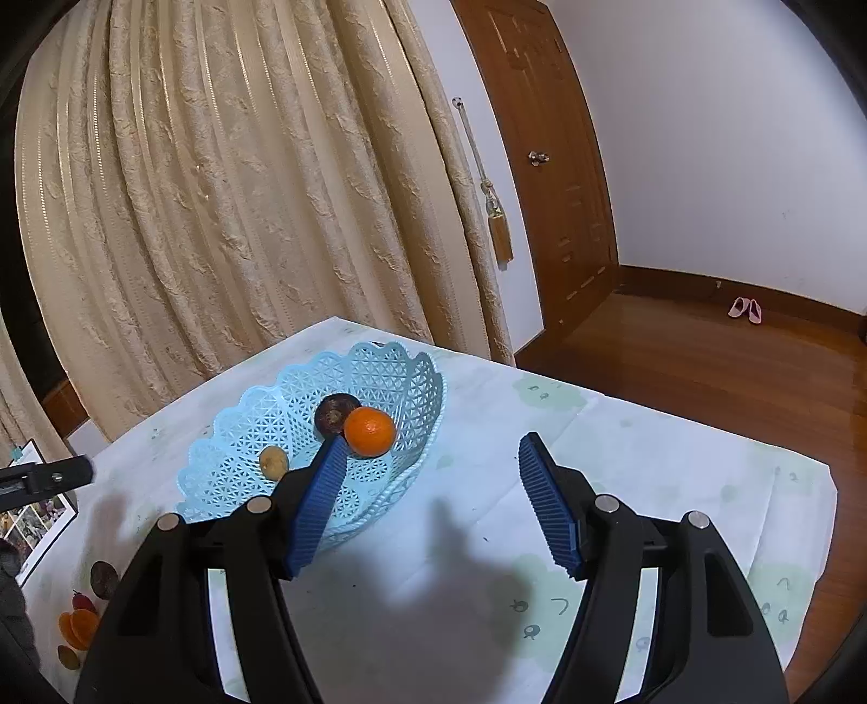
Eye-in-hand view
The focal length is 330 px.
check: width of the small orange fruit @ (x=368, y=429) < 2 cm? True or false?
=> false
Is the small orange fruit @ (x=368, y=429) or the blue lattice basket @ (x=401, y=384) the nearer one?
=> the small orange fruit
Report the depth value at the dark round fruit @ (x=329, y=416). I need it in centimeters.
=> 26.0 cm
